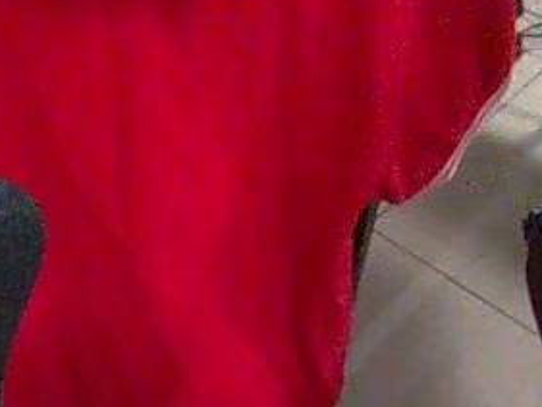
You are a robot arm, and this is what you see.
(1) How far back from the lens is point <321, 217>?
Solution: 459 millimetres
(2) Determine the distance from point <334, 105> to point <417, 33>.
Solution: 54 millimetres
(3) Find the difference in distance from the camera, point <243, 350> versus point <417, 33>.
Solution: 168 millimetres
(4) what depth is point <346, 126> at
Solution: 413 millimetres
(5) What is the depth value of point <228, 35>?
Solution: 380 millimetres
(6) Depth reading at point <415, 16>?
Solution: 381 millimetres
